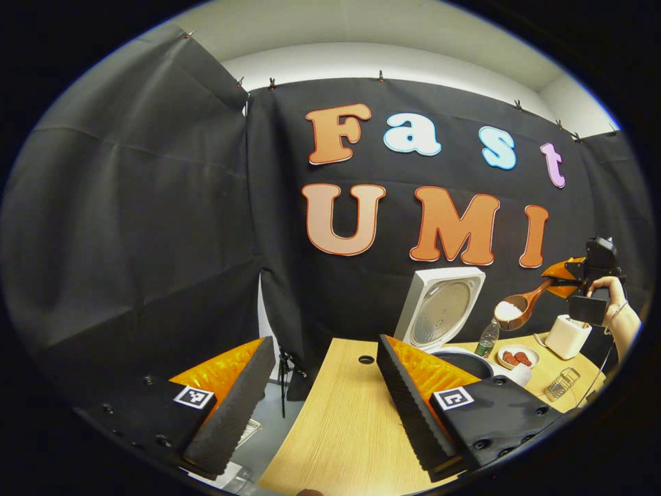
What depth does the camera see pixel <281, 276> at, in inches? Roughly is fine.
I'd estimate 39 in.
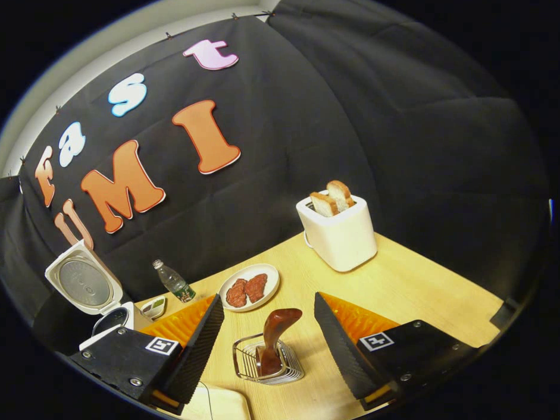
What depth does the camera see pixel <143, 146> at, in inches? Roughly is fine.
I'd estimate 21 in.
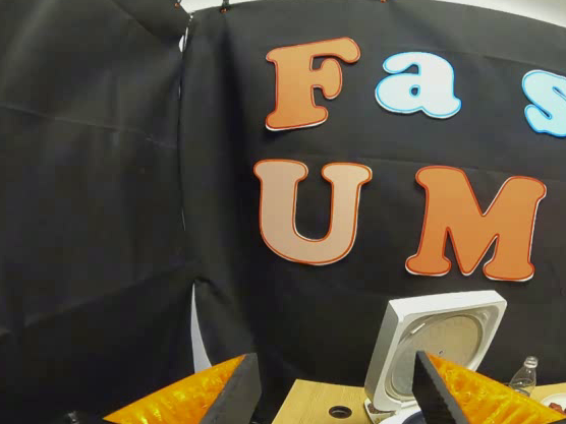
What depth does the camera see pixel <389, 137> at, in inches? Roughly is fine.
I'd estimate 31 in.
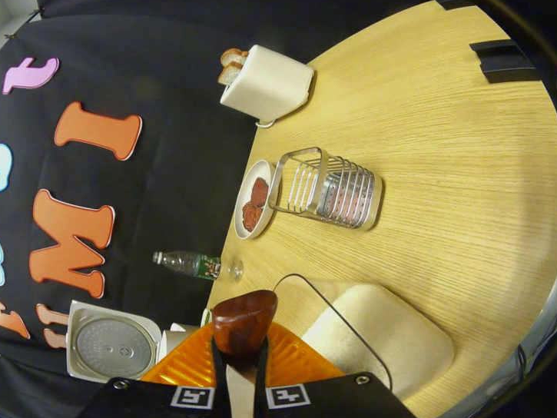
What depth does the camera see pixel <104, 171> at, in inches? Roughly is fine.
I'd estimate 24 in.
